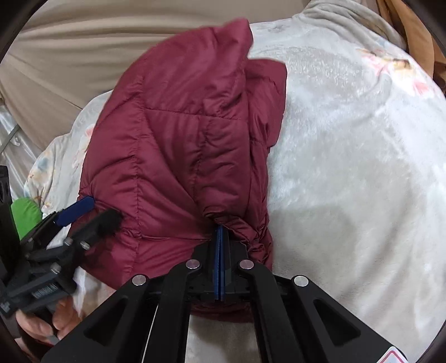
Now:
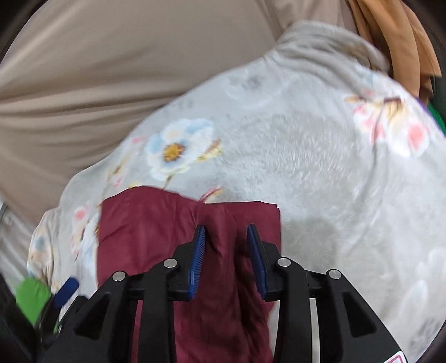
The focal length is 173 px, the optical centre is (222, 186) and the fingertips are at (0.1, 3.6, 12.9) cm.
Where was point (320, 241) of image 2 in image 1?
[325, 113]
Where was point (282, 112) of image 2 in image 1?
[298, 46]
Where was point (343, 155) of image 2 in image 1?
[349, 74]
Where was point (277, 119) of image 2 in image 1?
[293, 49]
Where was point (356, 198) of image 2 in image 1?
[360, 96]
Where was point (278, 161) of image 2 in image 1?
[289, 69]
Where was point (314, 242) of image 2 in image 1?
[318, 112]
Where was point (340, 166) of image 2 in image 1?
[345, 77]
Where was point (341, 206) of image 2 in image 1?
[345, 96]
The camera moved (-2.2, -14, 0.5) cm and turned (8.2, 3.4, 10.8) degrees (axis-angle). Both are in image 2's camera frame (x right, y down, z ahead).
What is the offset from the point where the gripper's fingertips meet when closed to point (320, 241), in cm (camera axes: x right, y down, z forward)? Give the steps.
In image 1: (325, 113)
Lens distortion: too large to triangulate
Depth ≈ 16.7 cm
Right of the camera ≈ 11.2 cm
Down from the camera ≈ 6.3 cm
From the fingertips = (right, down, depth) − fingertips = (11.2, 6.3, 16.7) − (0.1, 3.6, 12.9) = (11.1, 2.7, 3.8) cm
Is that point where the fingertips would close? no
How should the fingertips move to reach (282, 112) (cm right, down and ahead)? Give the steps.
In image 1: (298, 46)
Lens distortion: too large to triangulate
Depth ≈ 28.5 cm
Right of the camera ≈ 11.0 cm
Down from the camera ≈ -13.6 cm
From the fingertips = (right, down, depth) − fingertips = (11.0, -13.6, 28.5) − (0.1, 3.6, 12.9) = (10.9, -17.2, 15.6) cm
Is that point where the fingertips would close? no
